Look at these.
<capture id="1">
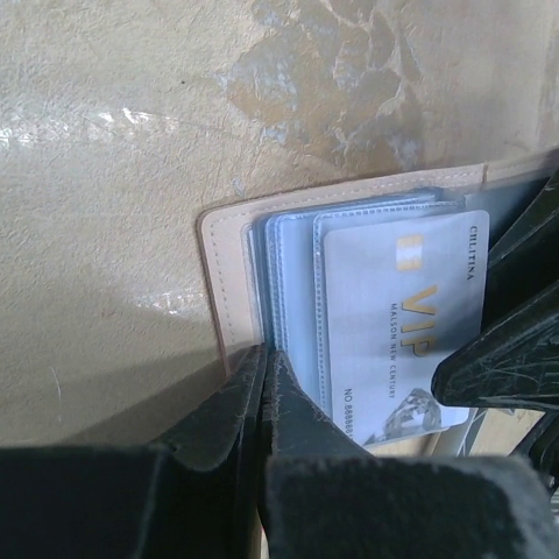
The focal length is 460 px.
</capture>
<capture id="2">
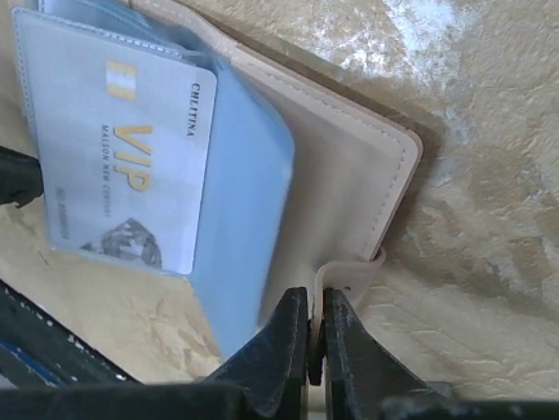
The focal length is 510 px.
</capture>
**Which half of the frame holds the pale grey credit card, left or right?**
Left

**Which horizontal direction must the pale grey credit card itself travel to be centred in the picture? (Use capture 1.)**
Left

